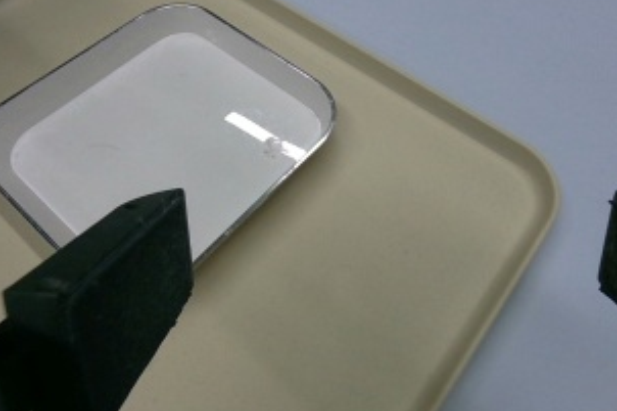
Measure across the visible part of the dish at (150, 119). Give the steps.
Real span ≈ 16.0 cm
Edge pixels: (43, 236), (250, 39)
Span in the image = √((250 − 43)² + (236 − 39)²) = 286 px
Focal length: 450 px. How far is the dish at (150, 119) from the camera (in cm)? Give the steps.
Depth = focal length × real span ÷ span in the image = 450 × 16.0 ÷ 286 = 25.2 cm
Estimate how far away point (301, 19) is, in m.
0.285
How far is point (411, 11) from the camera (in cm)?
30.8
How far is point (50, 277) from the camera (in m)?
0.061
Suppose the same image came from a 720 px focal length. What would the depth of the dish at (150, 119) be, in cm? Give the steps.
Depth = focal length × real span ÷ span in the image = 720 × 16.0 ÷ 286 = 40.3 cm
